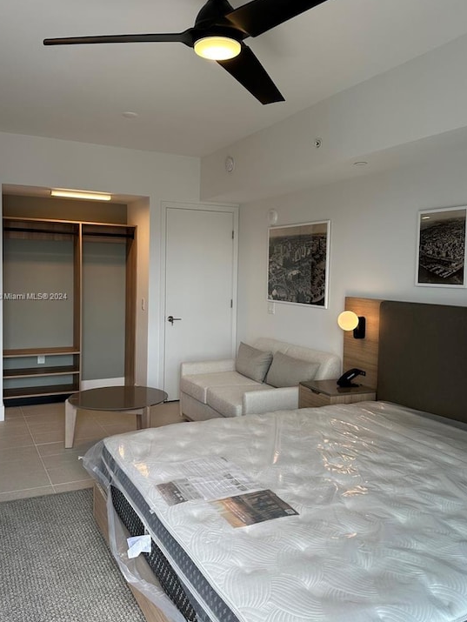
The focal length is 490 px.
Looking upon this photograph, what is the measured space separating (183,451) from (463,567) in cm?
136

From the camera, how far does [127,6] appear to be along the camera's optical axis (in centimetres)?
233

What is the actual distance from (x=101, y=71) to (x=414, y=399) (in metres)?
2.93

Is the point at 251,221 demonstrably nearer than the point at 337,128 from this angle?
No

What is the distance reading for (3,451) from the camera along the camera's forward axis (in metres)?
4.00

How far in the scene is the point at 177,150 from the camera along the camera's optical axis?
5085 millimetres

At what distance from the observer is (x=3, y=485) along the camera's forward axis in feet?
11.1

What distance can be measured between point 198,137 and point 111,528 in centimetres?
345

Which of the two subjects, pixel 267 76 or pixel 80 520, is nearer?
pixel 267 76

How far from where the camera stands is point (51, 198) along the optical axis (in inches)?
222

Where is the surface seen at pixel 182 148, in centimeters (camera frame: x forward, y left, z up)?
(501, 53, 167)

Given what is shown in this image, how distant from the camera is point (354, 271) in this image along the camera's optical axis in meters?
3.96

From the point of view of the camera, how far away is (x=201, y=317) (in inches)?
222

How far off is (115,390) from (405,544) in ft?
10.3

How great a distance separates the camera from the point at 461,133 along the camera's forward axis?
262 cm

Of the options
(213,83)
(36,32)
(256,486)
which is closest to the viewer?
(256,486)

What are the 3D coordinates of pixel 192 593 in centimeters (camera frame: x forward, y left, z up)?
(159, 13, -90)

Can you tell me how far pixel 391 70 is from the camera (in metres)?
2.91

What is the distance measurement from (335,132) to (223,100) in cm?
84

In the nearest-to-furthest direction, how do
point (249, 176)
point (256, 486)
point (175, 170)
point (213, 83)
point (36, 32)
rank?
point (256, 486)
point (36, 32)
point (213, 83)
point (249, 176)
point (175, 170)

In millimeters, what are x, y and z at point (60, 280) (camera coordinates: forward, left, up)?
(5854, 2058, 365)

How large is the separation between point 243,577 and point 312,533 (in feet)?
1.15

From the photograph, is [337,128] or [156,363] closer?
[337,128]
